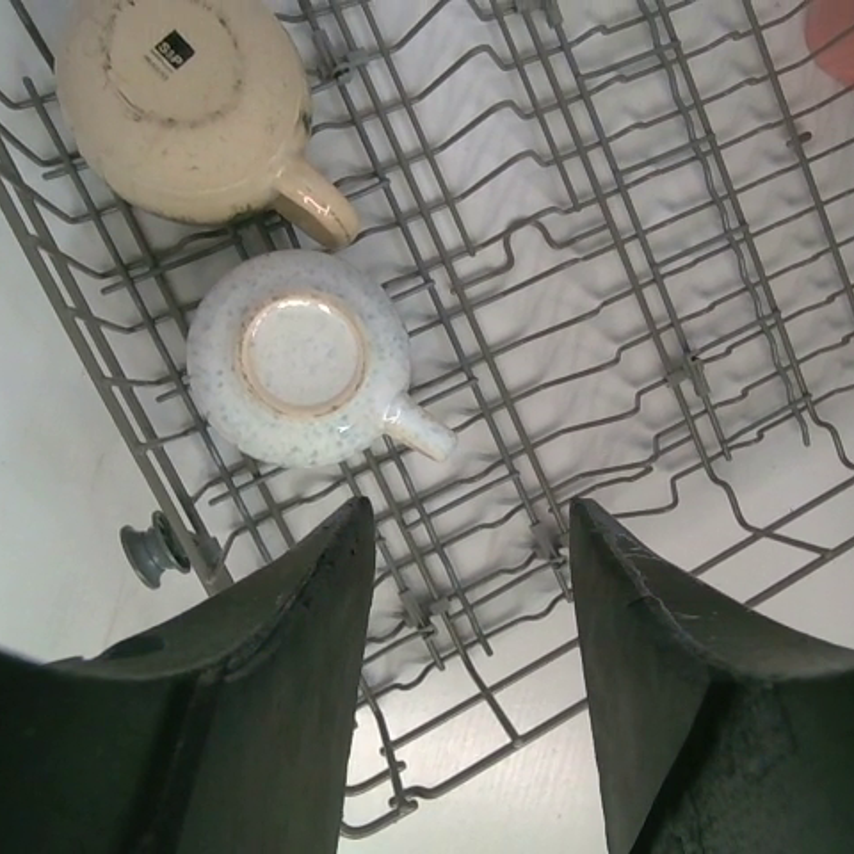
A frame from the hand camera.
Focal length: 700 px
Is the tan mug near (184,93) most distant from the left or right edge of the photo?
right
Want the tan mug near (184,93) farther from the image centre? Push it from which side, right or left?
right
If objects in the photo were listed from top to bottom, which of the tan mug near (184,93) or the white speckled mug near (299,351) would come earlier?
the tan mug
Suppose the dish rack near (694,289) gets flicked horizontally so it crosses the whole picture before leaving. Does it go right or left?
left
